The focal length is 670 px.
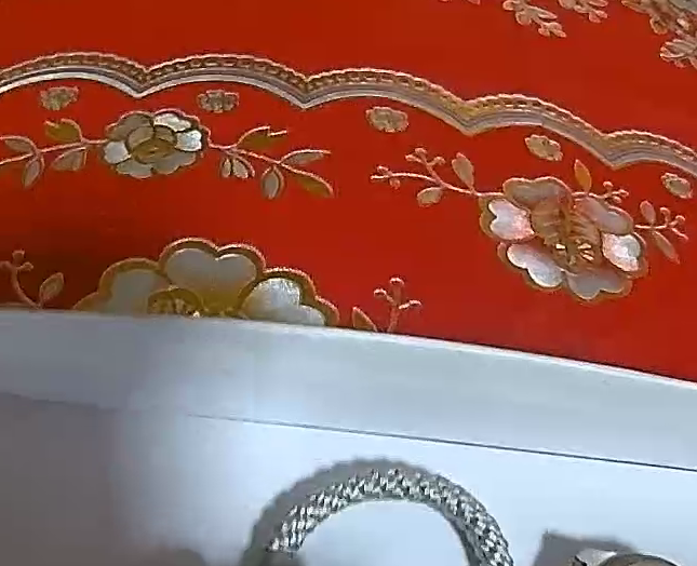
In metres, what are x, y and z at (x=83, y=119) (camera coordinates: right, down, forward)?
(-0.076, -0.052, 0.185)

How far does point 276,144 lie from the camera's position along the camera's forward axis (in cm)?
18.7

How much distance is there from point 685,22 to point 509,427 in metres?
0.246

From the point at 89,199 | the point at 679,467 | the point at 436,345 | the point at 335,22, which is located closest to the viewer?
the point at 436,345

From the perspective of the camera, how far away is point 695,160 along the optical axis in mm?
217

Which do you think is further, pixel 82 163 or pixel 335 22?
pixel 335 22

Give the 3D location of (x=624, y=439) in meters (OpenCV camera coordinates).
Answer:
(0.064, 0.032, 0.140)

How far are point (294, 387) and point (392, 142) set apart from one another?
0.302ft

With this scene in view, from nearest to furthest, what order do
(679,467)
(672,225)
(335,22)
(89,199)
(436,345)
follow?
1. (436,345)
2. (679,467)
3. (89,199)
4. (672,225)
5. (335,22)

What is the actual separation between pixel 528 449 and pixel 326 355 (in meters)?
0.057

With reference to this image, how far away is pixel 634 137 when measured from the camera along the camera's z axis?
216 millimetres

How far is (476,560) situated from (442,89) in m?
0.144

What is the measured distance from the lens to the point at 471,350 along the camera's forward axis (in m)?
0.120

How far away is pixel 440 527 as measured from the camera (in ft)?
0.441

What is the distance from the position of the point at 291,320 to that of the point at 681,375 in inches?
4.21

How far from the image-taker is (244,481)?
5.26 inches

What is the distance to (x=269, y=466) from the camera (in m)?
0.136

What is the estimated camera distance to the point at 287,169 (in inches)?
7.16

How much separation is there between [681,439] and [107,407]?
131 millimetres

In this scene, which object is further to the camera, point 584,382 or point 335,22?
point 335,22

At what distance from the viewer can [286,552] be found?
124 mm

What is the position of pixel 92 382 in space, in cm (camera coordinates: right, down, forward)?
(-5.3, 1.9, 13.0)
